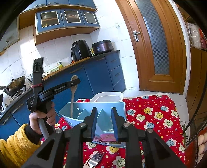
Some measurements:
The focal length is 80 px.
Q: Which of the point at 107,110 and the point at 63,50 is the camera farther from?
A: The point at 63,50.
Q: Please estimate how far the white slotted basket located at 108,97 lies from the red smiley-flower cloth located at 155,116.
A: Estimated: 217 millimetres.
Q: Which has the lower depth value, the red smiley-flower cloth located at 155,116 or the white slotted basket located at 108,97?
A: The closer one is the red smiley-flower cloth.
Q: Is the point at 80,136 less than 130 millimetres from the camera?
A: Yes.
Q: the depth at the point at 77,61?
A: 974 millimetres from the camera.
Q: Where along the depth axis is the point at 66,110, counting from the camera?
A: Somewhere near 237 millimetres.
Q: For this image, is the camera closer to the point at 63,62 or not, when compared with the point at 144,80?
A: Yes.
